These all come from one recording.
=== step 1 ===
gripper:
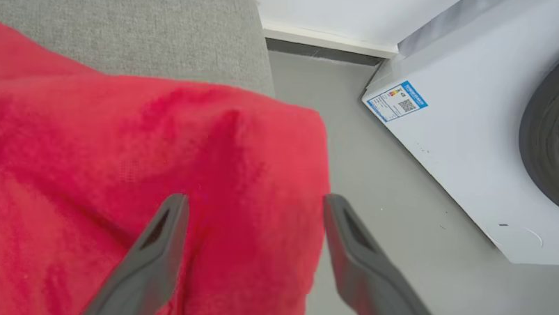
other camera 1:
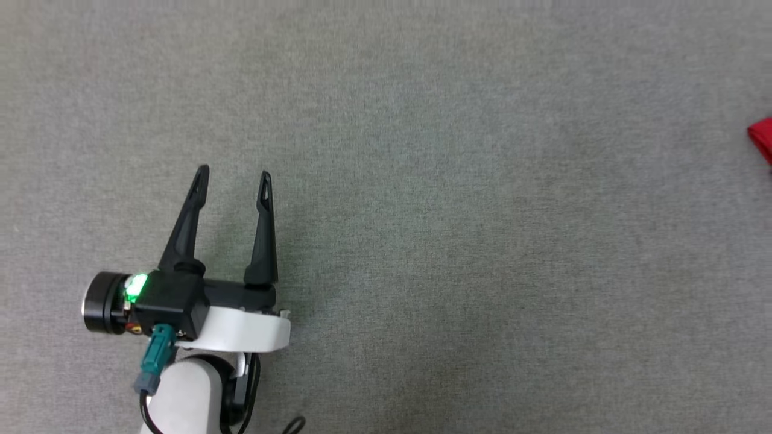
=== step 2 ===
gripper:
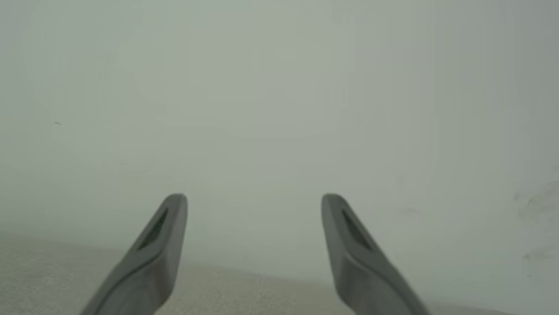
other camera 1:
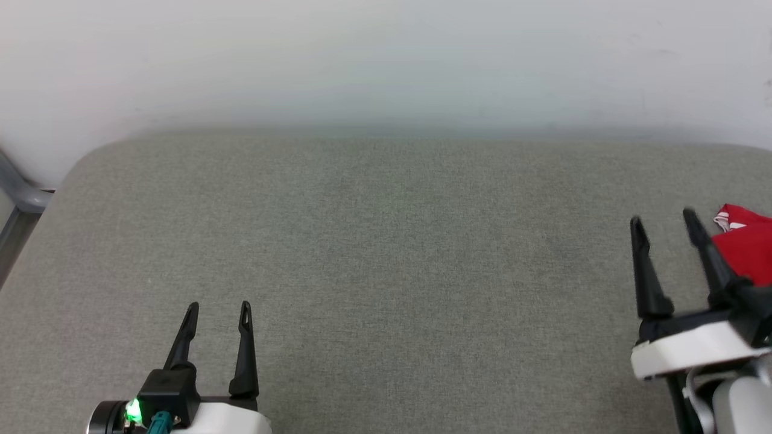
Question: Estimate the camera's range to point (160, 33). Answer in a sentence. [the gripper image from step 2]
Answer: From the look of it, point (160, 33) is 57.1cm from the camera.

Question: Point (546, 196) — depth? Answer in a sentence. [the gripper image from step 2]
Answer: Relative to the camera, point (546, 196) sits at a depth of 54.1cm.

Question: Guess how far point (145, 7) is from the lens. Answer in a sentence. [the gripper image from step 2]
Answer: Point (145, 7) is at a depth of 56.7cm.

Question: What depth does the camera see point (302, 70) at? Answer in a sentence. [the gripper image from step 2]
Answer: The picture puts point (302, 70) at a depth of 55.4cm.

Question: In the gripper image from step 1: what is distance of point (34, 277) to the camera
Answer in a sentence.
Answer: The distance from the camera to point (34, 277) is 13.4cm.

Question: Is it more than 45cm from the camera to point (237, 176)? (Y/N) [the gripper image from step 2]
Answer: Y

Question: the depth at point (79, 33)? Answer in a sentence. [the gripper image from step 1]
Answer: The picture puts point (79, 33) at a depth of 19.4cm.

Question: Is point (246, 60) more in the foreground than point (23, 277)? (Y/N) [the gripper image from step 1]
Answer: N

